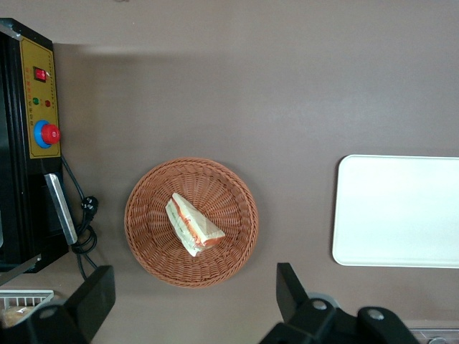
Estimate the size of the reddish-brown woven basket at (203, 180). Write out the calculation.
Physical span ≈ 29.0 cm
Edges: (125, 222), (257, 222)
Apparent span = 257 − 125 = 132 px
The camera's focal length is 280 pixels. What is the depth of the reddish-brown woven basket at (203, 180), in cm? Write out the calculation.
Depth = focal length × physical span / apparent span = 280 × 29.0 / 132 = 61.5 cm
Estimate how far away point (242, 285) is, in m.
0.680
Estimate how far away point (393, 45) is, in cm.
61.3
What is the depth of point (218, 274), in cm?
62.6
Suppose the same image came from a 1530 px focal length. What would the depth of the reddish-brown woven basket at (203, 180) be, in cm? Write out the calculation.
Depth = focal length × physical span / apparent span = 1530 × 29.0 / 132 = 336.1 cm
